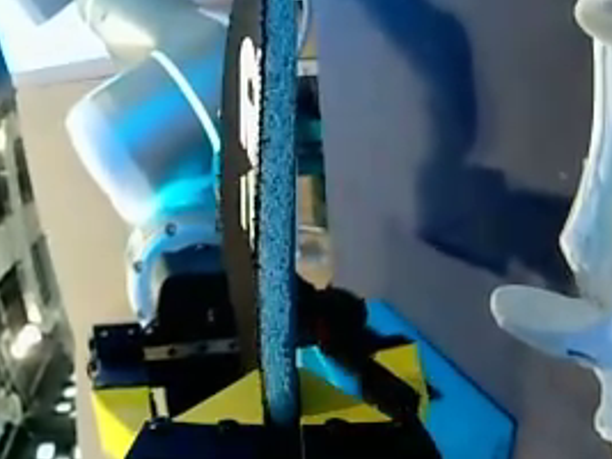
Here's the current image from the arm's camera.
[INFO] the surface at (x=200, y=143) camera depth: 0.371 m
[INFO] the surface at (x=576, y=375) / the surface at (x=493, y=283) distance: 0.137 m
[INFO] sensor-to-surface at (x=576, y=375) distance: 0.333 m
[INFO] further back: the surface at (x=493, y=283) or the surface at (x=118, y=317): the surface at (x=118, y=317)
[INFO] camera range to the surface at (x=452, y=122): 0.483 m
